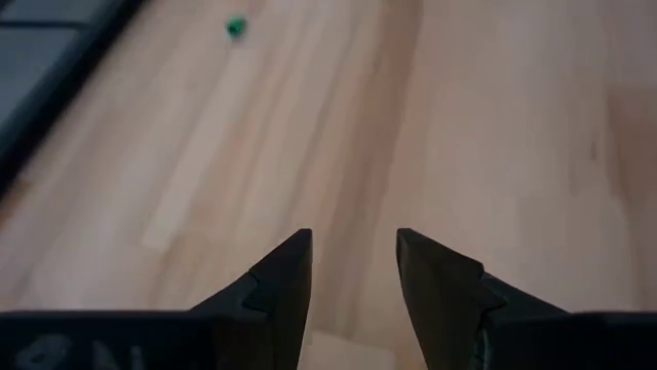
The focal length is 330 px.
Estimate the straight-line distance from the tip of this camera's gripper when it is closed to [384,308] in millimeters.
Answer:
64

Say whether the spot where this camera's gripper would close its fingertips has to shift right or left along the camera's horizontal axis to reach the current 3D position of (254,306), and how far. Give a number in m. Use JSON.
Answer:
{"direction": "left", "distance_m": 0.024}

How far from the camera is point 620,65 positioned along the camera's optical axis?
0.193 metres

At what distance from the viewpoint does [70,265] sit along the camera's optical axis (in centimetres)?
20.4

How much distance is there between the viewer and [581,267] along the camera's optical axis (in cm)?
15.0

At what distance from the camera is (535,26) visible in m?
0.220

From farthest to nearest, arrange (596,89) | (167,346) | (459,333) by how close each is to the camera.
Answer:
1. (596,89)
2. (459,333)
3. (167,346)

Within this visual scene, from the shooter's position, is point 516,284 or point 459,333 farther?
point 516,284

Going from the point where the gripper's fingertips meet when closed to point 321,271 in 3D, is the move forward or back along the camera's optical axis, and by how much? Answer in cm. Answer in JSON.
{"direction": "forward", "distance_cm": 6.3}

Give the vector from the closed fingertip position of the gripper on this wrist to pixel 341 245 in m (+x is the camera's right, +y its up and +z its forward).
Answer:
(-0.004, -0.011, 0.067)

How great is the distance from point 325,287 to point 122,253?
12.9 centimetres

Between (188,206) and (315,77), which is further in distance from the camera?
(315,77)

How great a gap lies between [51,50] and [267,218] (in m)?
0.323

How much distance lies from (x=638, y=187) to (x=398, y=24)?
0.179 meters

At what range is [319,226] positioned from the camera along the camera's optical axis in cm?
18.4

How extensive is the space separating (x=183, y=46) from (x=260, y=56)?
3.14 inches

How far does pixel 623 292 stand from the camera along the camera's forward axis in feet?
0.467

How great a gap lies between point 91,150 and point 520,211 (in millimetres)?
291

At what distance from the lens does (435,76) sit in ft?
0.710

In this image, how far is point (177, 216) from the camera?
20.6 centimetres

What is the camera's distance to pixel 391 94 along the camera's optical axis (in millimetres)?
217

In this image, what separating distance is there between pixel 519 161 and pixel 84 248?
0.265m

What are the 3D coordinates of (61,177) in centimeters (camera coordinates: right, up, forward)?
(-19.8, 0.8, 24.2)

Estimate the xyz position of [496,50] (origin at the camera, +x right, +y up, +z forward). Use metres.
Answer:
(0.109, 0.090, 0.217)

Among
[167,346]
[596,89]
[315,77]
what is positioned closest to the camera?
[167,346]

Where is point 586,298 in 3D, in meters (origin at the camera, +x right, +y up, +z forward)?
(0.112, -0.048, 0.144)

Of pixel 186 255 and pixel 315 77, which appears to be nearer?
pixel 186 255
